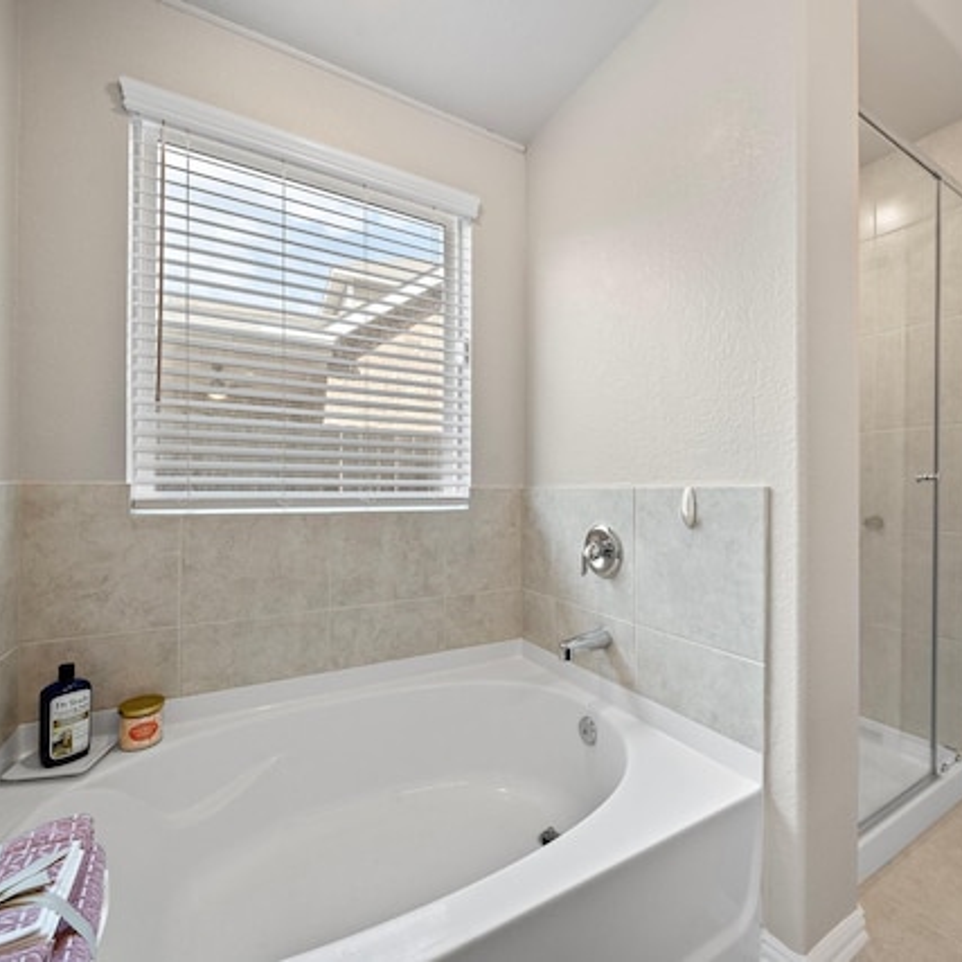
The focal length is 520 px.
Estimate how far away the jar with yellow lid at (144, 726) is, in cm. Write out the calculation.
Edges: (142, 694), (142, 750)
Real span ≈ 13.3 cm
Span in pixels = 750 - 694 = 56 px
Depth = focal length × real span / span in pixels = 520 × 13.3 / 56 = 123.5 cm
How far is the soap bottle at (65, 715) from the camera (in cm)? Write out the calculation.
Edges: (66, 662), (66, 764)
Real span ≈ 22.7 cm
Span in pixels = 764 - 662 = 102 px
Depth = focal length × real span / span in pixels = 520 × 22.7 / 102 = 115.7 cm
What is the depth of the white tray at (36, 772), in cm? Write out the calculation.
Edges: (0, 777), (113, 748)
Real span ≈ 25.2 cm
Span in pixels = √((113 - 0)² + (777 - 748)²) = 117 px
Depth = focal length × real span / span in pixels = 520 × 25.2 / 117 = 112.0 cm
